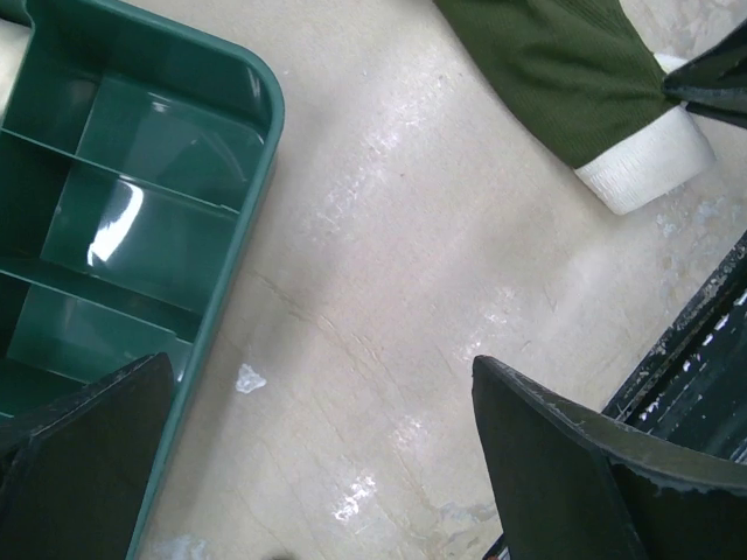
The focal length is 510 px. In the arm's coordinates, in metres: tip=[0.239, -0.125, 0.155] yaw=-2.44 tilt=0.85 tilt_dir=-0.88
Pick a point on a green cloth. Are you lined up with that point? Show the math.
Green cloth: pixel (563, 58)
Where the gripper would land if lowered vertically: (328, 326)
Error right in the image ≈ 0.127 m
Error up in the image ≈ 0.148 m
Image right, in the arm's axes = (cos(yaw), sin(yaw)) = (cos(-2.44), sin(-2.44)) = (-0.764, -0.645)
Image up, in the arm's axes = (-sin(yaw), cos(yaw)) = (0.645, -0.764)
Move = error right · image right + error up · image up = 0.127 · (-0.764, -0.645) + 0.148 · (0.645, -0.764) = (-0.002, -0.195) m
New position = tip + move = (0.239, -0.125) + (-0.002, -0.195) = (0.237, -0.320) m
Length of the move = √((-0.002)² + (-0.195)²) = 0.195 m
Lined up (within 0.02 m)? 0.195 ≥ 0.02, so no
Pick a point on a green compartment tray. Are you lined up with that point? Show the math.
Green compartment tray: pixel (48, 228)
Where the gripper would land if lowered vertically: (328, 326)
Error right in the image ≈ -0.159 m
Error up in the image ≈ 0.056 m
Image right, in the arm's axes = (cos(yaw), sin(yaw)) = (cos(-2.44), sin(-2.44)) = (-0.764, -0.645)
Image up, in the arm's axes = (-sin(yaw), cos(yaw)) = (0.645, -0.764)
Move = error right · image right + error up · image up = -0.159 · (-0.764, -0.645) + 0.056 · (0.645, -0.764) = (0.158, 0.060) m
New position = tip + move = (0.239, -0.125) + (0.158, 0.060) = (0.397, -0.065) m
Length of the move = √(0.158² + 0.060²) = 0.169 m
Lined up (within 0.02 m)? 0.169 ≥ 0.02, so no
